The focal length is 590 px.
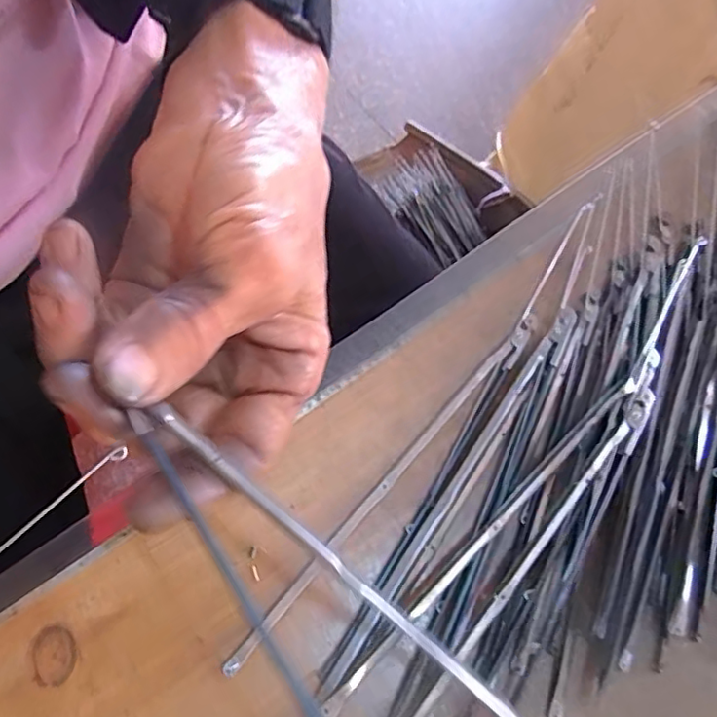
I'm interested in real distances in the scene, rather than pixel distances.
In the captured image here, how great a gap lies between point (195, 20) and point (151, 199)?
67 millimetres

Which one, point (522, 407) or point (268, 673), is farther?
point (522, 407)

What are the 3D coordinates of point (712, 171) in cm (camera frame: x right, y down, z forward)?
(15.2, -7.9, 32.3)

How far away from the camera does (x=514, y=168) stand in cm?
107.9

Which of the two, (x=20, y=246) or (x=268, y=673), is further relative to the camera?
(x=20, y=246)

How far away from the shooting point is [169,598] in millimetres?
200

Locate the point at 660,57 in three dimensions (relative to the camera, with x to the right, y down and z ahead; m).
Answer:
(0.306, -0.312, 0.780)

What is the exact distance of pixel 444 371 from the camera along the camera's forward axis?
10.45 inches

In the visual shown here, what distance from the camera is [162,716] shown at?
18.4 centimetres

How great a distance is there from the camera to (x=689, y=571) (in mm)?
244

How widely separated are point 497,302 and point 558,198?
2.32 inches

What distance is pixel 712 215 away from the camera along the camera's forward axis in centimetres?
31.3

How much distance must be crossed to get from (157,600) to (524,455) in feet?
0.508

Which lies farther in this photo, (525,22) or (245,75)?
(525,22)

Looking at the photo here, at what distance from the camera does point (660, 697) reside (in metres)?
0.225

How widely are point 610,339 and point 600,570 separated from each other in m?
0.096

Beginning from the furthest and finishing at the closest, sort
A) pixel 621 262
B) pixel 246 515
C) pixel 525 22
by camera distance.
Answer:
pixel 525 22
pixel 621 262
pixel 246 515

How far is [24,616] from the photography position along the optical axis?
0.186m

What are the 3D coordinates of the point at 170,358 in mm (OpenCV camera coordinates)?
(-52, 0, 153)

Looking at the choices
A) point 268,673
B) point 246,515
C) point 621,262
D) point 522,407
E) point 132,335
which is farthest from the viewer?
point 621,262

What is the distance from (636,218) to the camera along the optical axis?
1.005 feet

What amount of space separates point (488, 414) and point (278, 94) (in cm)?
14.3

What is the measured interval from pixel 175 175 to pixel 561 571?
198 millimetres
